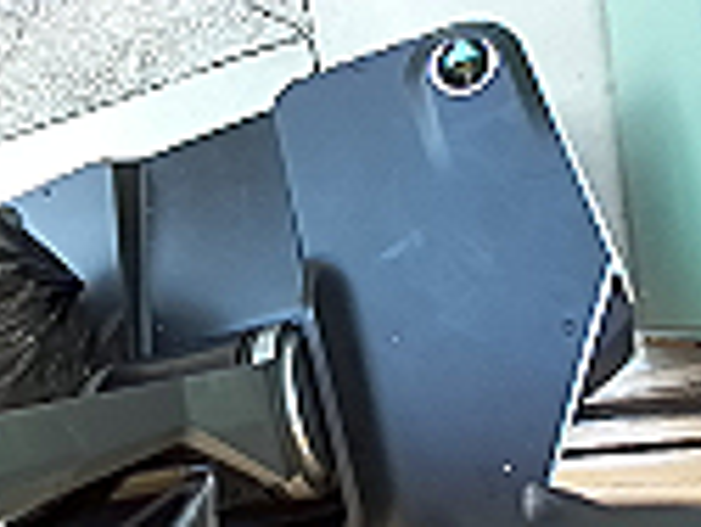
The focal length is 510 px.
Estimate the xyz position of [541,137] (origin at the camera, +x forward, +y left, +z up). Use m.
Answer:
(0.429, -0.154, 0.103)

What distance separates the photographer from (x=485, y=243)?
42.0 cm

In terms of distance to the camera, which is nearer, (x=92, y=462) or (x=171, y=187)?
(x=92, y=462)

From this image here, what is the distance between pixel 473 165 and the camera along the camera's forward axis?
0.435m

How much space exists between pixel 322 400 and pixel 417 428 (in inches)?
3.15

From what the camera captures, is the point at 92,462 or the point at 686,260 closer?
the point at 92,462

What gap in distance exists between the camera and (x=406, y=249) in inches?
16.92

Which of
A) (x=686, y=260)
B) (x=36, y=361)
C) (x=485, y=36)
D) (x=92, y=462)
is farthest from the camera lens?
(x=686, y=260)

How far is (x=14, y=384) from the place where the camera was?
34.5cm

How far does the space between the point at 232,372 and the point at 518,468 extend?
222 mm

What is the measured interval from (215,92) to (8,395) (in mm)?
596

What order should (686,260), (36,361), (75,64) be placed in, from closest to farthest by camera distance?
(36,361), (686,260), (75,64)

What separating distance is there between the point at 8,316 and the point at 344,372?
259 millimetres

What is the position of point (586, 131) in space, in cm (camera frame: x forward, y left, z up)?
(68.1, -29.9, 16.9)

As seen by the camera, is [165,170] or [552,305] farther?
[165,170]

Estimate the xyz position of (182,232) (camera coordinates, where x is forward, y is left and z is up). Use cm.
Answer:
(52.4, 17.9, 3.3)

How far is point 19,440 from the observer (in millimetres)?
156

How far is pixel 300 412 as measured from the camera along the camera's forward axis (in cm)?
33.7

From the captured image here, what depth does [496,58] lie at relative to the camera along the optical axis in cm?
44.4

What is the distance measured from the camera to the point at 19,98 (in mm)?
890

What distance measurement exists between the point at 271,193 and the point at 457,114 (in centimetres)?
18.9

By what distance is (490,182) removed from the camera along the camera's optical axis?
1.411ft

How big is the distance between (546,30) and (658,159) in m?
0.266
